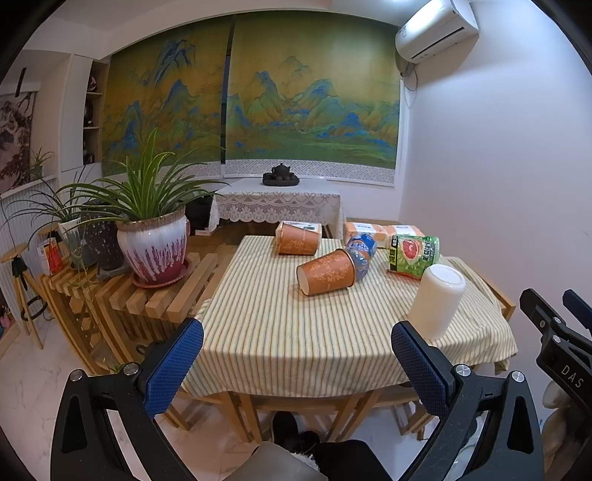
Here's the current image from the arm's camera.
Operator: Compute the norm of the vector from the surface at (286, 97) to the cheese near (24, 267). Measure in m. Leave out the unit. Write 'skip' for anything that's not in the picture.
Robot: skip
